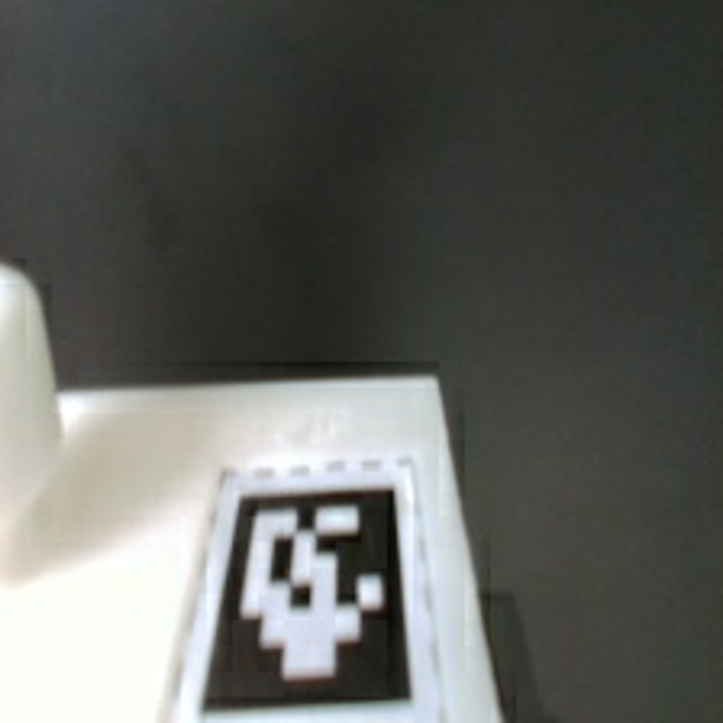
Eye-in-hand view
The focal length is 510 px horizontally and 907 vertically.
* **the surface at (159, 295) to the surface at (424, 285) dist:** 6.8 centimeters
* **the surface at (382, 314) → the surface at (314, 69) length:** 3.7 centimeters
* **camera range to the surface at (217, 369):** 13.6 centimeters
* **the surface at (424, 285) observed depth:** 12.8 centimeters
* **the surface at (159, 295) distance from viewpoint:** 13.2 centimeters
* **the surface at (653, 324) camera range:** 12.9 centimeters
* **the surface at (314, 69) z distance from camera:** 11.7 centimeters
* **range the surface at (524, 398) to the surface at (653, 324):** 3.3 centimeters
